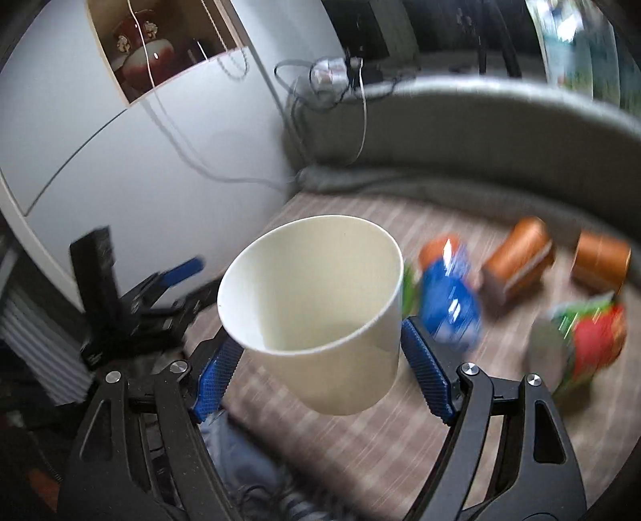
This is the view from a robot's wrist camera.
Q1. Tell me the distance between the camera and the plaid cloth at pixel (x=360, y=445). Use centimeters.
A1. It's 18.2 cm away.

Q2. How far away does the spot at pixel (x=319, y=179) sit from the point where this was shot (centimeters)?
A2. 52.8 cm.

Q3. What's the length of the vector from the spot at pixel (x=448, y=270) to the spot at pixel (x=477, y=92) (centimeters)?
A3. Roughly 24.8 cm.

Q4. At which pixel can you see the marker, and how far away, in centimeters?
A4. I can't tell, because I don't see any marker.

